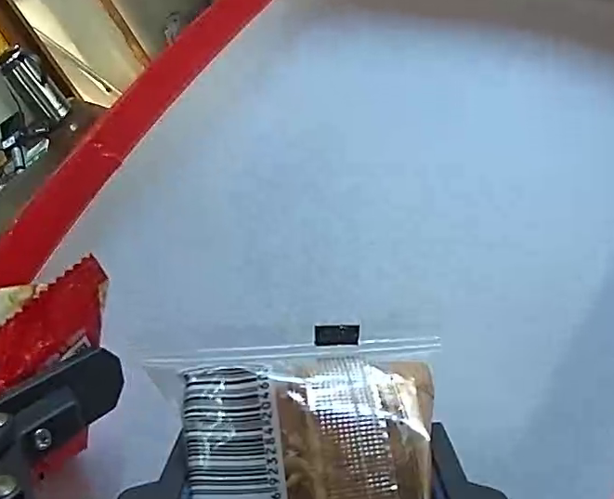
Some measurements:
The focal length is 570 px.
how far pixel (385, 263) from pixel (223, 161)
Give it in mm. approx 74 millimeters
From where this photo was taken, how far away is pixel (601, 203)? Give it in mm. About 141 millimeters from the camera.
the depth at pixel (13, 330)? Give it in mm. 128 millimeters, roughly.
Can you tell me which is farther away, pixel (223, 161) or pixel (101, 489)? Pixel (223, 161), I'd say.
Estimate the real-world distance between pixel (25, 83) and pixel (13, 330). Give it in mm. Roughly 1741 millimeters in a straight line.
Compute the depth of pixel (480, 382) in camera coordinates. Give it in mm. That's 126 millimeters.
